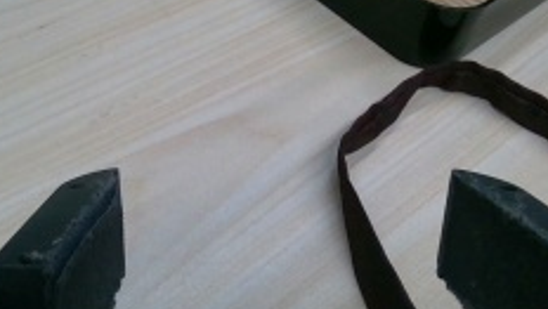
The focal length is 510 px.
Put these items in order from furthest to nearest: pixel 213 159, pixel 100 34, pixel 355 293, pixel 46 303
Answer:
pixel 100 34
pixel 213 159
pixel 355 293
pixel 46 303

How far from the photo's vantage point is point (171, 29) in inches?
8.50

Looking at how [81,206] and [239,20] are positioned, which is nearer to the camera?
[81,206]

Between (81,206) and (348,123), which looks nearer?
(81,206)

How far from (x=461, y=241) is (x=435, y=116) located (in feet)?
0.359

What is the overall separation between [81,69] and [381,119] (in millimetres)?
117

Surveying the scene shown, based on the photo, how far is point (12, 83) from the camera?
0.627 ft

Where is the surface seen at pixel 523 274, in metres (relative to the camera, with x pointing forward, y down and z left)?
(0.081, 0.019, -0.038)

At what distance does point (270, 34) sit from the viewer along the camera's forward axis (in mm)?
219

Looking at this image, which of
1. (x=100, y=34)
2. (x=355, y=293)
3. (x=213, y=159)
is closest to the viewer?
(x=355, y=293)

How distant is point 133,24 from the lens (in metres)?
0.216

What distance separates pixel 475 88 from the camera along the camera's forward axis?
206 mm

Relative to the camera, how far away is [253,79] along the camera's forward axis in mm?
203

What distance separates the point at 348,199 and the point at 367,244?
0.054 feet

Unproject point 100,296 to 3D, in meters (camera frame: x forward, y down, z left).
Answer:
(0.082, 0.023, 0.029)

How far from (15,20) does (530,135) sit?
0.212 m

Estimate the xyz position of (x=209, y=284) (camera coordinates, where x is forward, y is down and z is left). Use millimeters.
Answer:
(152, 39, 20)

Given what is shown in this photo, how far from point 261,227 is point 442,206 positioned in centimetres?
6.2

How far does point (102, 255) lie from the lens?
0.083 meters

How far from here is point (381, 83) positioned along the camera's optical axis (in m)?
0.207

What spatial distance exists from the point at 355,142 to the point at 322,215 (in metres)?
0.033

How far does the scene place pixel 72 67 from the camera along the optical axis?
199mm
